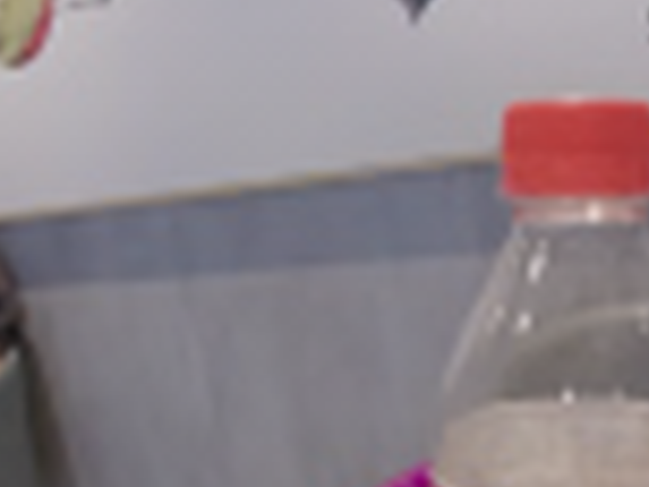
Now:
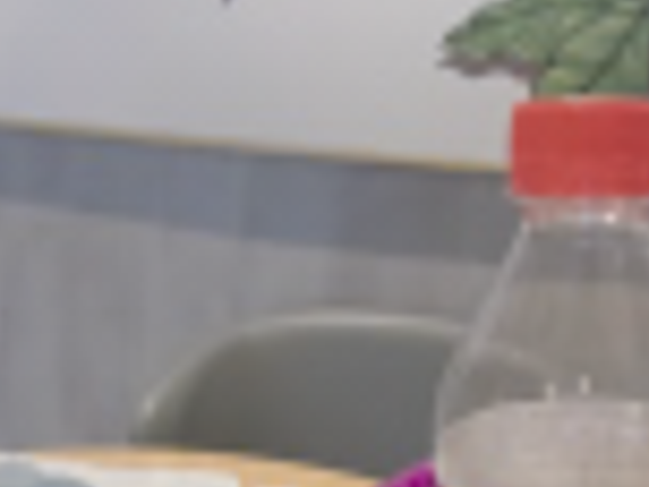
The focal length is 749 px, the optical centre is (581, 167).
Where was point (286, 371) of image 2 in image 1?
hidden
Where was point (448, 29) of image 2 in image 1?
out of view
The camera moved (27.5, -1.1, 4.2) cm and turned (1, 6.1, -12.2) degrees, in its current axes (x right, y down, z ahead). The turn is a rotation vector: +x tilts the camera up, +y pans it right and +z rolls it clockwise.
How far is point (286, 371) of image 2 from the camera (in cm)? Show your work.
Same point in image 1: hidden, so can't triangulate
Depth by eye: about 109.8 cm
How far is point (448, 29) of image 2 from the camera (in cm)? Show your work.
Same point in image 1: out of view, so can't triangulate
Depth by eye: about 126.5 cm
